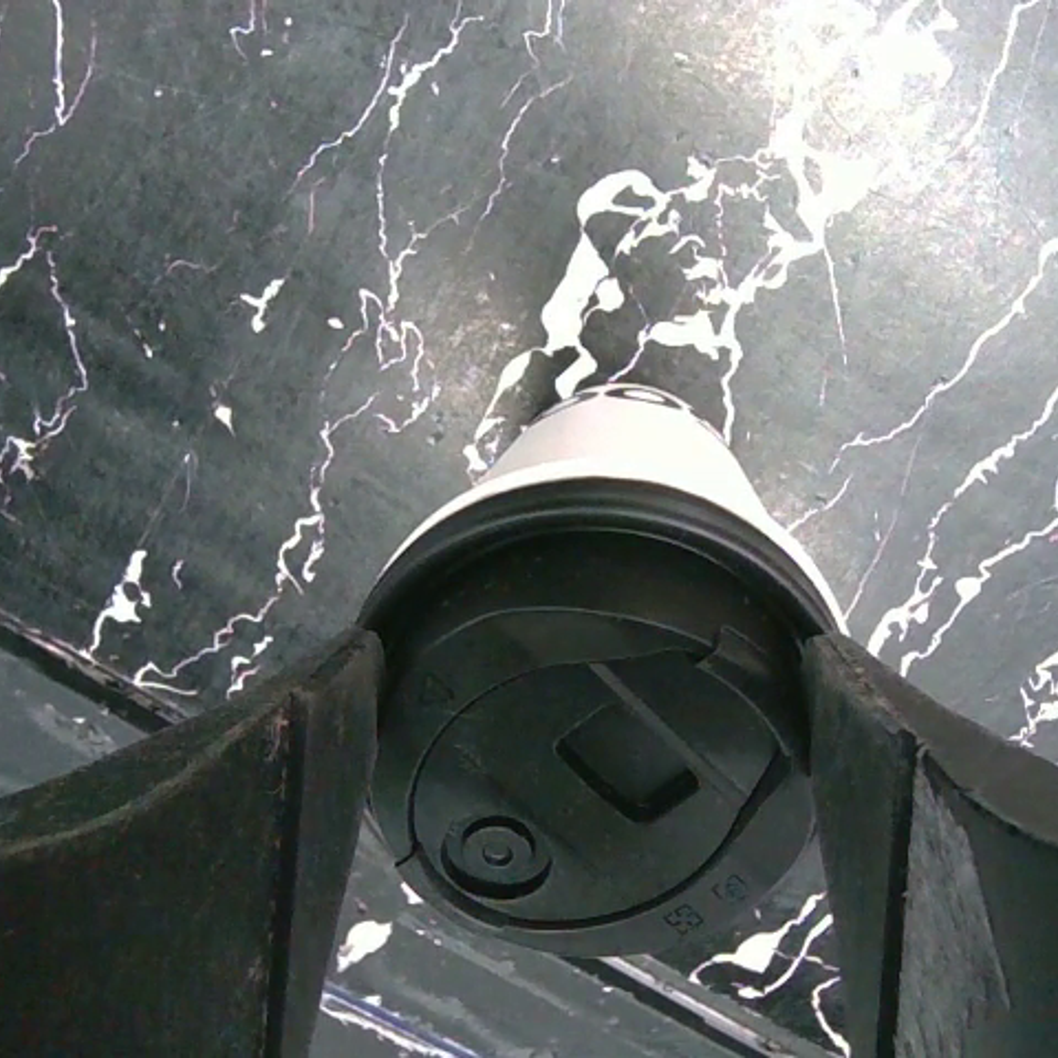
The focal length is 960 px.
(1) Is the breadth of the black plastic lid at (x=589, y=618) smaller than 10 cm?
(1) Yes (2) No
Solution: 1
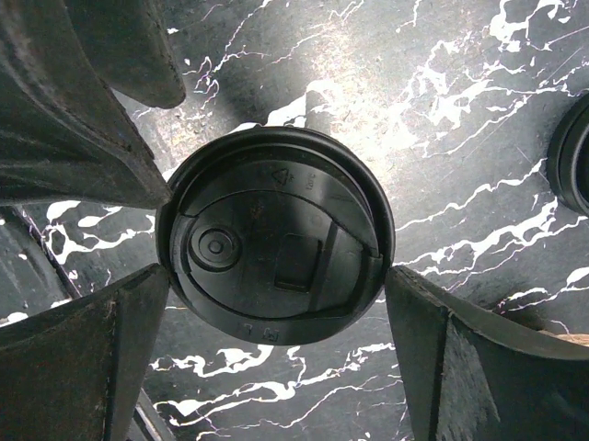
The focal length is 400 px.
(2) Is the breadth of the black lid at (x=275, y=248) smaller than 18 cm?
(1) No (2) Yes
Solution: 2
